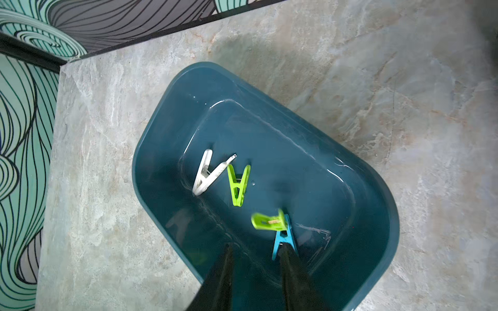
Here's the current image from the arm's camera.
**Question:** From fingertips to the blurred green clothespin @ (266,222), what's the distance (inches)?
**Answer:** Approximately 4.3 in

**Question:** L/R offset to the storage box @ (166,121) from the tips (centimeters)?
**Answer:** Left 11.0 cm

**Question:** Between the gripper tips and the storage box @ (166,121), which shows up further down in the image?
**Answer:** The gripper tips

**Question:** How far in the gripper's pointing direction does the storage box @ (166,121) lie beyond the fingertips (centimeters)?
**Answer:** Approximately 15.5 cm

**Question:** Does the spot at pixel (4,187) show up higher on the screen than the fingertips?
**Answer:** Yes

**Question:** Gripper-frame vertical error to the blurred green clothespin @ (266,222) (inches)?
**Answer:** Down 2.6 in

